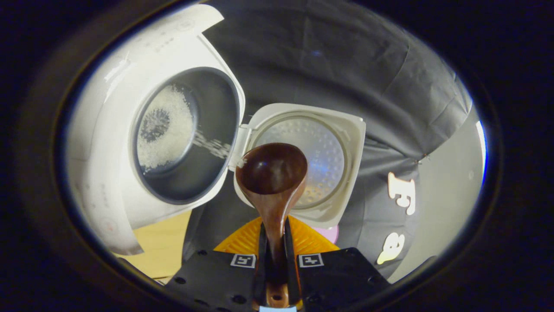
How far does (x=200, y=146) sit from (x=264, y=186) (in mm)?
179

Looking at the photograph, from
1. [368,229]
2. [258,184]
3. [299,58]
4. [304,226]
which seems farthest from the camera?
[368,229]

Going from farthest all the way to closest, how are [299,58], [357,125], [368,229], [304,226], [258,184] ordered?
1. [368,229]
2. [299,58]
3. [357,125]
4. [258,184]
5. [304,226]

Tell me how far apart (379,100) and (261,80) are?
52.1cm

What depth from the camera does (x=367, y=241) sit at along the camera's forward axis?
0.435 m

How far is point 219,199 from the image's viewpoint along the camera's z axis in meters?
0.540

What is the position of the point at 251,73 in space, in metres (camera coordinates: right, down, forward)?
(-0.113, -0.407, 0.471)

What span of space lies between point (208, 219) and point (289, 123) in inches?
21.11

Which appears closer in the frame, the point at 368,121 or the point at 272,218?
the point at 272,218

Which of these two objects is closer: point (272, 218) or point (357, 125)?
point (272, 218)

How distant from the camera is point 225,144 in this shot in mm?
260

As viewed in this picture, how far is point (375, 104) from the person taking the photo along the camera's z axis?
0.448 m

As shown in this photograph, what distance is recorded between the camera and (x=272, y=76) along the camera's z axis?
18.46 inches

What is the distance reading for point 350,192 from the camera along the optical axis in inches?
8.86

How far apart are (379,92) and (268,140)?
516 mm

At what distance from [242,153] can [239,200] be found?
1.142 feet

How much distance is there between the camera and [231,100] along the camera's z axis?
218 millimetres

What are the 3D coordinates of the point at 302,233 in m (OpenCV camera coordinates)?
(0.019, 0.067, 0.096)

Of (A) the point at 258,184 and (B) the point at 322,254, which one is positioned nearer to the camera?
(B) the point at 322,254

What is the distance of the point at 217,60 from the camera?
137mm

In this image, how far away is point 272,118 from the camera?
283mm

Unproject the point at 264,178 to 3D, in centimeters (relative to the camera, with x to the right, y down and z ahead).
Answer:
(-1.7, 2.7, 16.6)

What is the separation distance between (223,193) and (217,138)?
1.272 ft
